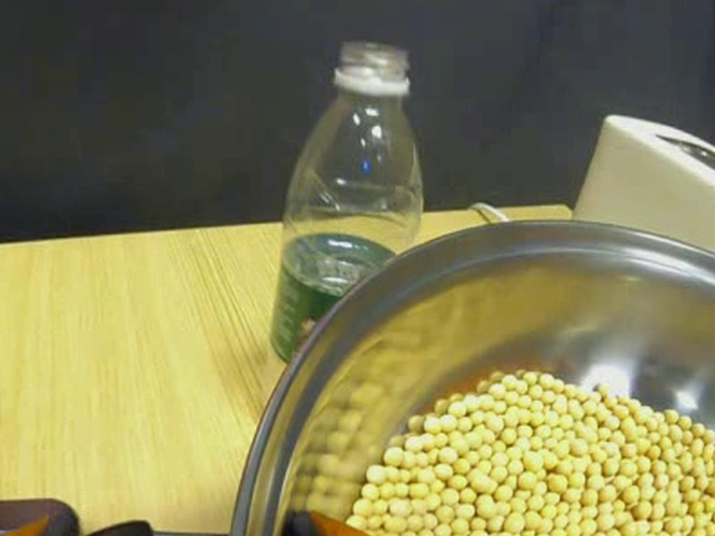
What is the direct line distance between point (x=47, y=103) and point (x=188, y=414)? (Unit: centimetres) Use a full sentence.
The direct distance between point (x=47, y=103) and point (x=188, y=414) works out to 31.9 centimetres.

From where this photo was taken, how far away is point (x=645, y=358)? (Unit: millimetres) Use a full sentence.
Point (x=645, y=358) sits 246 millimetres from the camera.

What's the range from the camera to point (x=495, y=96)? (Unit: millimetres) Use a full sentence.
From where the picture was taken, point (x=495, y=96) is about 620 millimetres away.

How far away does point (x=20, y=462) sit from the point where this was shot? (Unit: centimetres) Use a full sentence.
The distance from the camera to point (x=20, y=462) is 25.1 centimetres.

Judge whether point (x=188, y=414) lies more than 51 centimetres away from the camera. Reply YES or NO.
NO

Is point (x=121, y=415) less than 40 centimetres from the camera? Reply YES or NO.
YES

